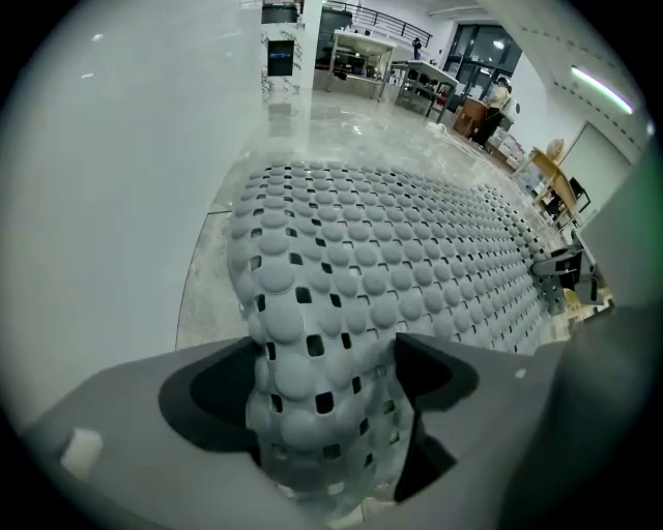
Query: Judging from the image, how far is point x=309, y=205 from point x=364, y=229 in mm?
Result: 66
Query: Of point x=325, y=382 and point x=364, y=229, which is a longer way from the camera?
Result: point x=364, y=229
Query: Work out how far point x=223, y=229 is from point x=241, y=319. (in mm)
Result: 95
Query: Could you estimate how far point x=241, y=319 is from the camera in mm?
Result: 106
Query: Point x=451, y=308 or point x=271, y=153, farther from camera?
Result: point x=271, y=153
